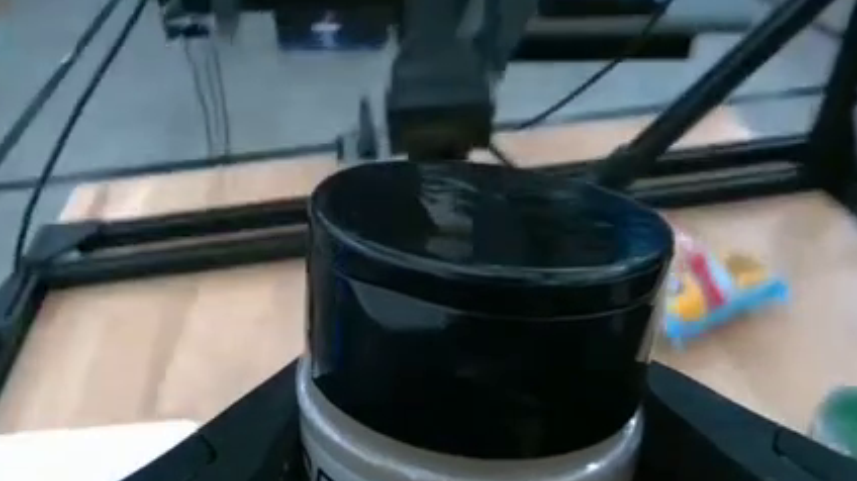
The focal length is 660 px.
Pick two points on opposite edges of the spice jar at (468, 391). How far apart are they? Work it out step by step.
Actual size: about 4.1 cm
Edges: (298, 381), (641, 403)
Size in pixels = sqrt((641 - 298)^2 + (403 - 381)^2) = 344 px
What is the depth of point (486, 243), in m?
0.07
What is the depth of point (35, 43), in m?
3.54
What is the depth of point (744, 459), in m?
0.07
